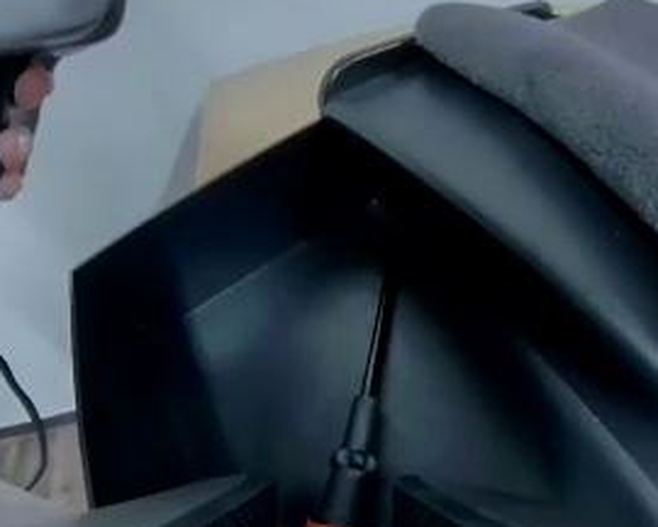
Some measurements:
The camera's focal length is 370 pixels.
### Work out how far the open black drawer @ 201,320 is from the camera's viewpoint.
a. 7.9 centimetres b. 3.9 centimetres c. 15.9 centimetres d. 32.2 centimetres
c

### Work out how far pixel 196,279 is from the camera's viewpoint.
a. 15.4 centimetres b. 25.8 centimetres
a

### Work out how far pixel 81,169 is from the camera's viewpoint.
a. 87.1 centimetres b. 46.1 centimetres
b

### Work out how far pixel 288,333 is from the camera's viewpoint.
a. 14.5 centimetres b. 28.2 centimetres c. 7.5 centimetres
a

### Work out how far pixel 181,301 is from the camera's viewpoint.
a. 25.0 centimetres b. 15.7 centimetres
b

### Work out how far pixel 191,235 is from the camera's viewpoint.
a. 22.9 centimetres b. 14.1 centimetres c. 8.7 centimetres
b

